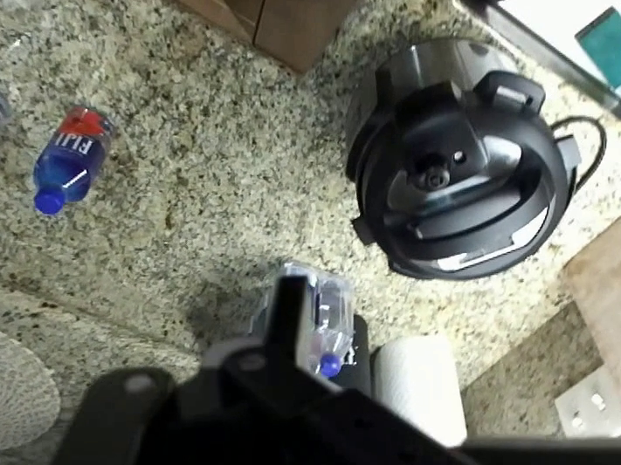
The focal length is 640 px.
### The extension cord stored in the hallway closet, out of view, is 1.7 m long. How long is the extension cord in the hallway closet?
The extension cord is 1.7 m long.

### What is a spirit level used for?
A spirit level is used to check whether a surface is perfectly horizontal or vertical.

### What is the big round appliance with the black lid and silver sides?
An electric pressure cooker

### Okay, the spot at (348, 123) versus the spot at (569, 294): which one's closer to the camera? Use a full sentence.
In the depth comparison of the spot at (348, 123) and the spot at (569, 294), the closer one is the spot at (348, 123).

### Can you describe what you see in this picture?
I'm looking down at a kitchen counter with a large lidded cooker, a small water bottle, a clear plastic item with a blue cap, a white roll and part of my gripper in view.

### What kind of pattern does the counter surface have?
It is speckled, with dark flecks scattered over a beige background.

